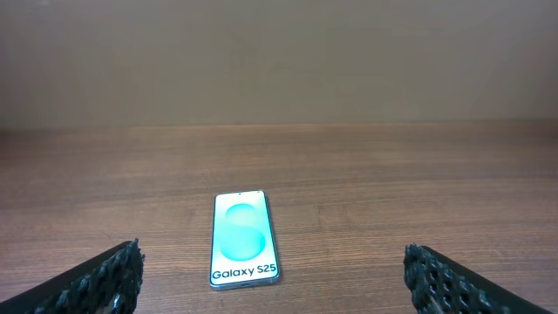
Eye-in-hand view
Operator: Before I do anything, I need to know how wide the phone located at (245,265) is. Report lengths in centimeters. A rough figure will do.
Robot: 7 centimeters
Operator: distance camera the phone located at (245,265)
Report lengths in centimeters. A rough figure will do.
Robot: 29 centimeters
